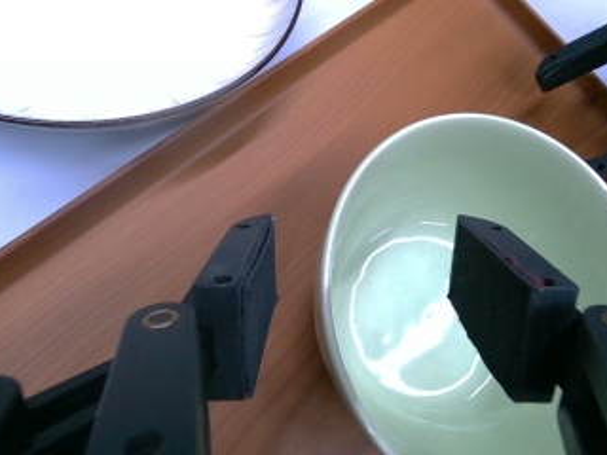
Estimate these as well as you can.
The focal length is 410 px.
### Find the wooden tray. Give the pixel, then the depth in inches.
column 236, row 162, 8.3 inches

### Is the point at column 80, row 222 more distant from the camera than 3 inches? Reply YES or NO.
YES

